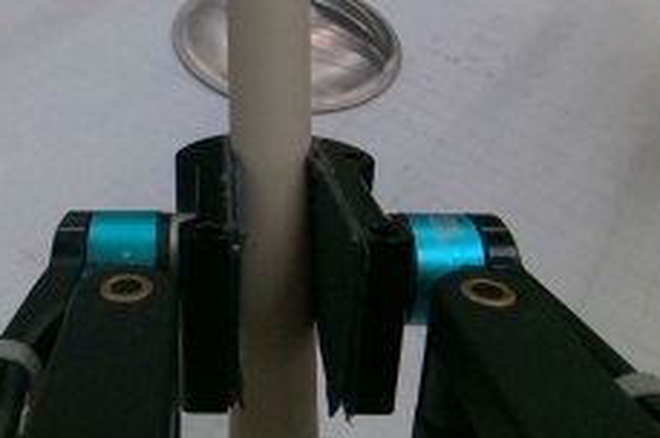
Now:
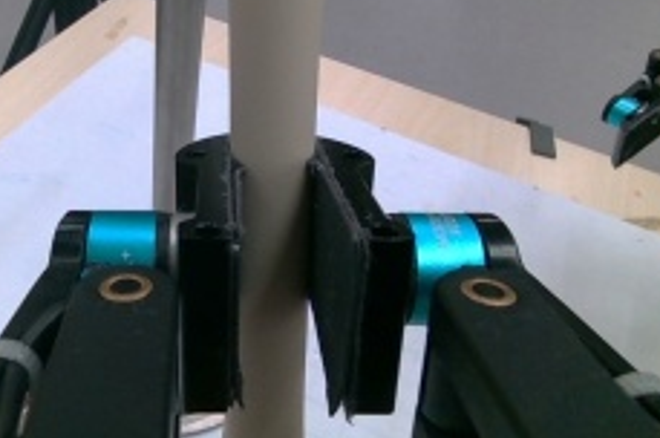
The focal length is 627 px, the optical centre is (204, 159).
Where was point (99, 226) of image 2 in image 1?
on the gripper
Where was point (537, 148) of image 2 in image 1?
out of view
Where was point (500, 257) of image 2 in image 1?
on the gripper
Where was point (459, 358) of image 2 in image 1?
on the gripper
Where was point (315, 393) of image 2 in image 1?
[423, 105]
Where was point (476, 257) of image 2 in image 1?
on the gripper
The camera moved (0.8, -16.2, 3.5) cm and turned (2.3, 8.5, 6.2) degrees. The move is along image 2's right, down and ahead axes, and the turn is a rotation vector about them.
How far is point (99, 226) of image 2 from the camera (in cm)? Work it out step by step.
In image 1: it moves with the camera, so can't triangulate
Depth ≈ 8.3 cm
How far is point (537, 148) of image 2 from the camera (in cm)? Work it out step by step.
In image 1: out of view, so can't triangulate
Depth ≈ 55.5 cm
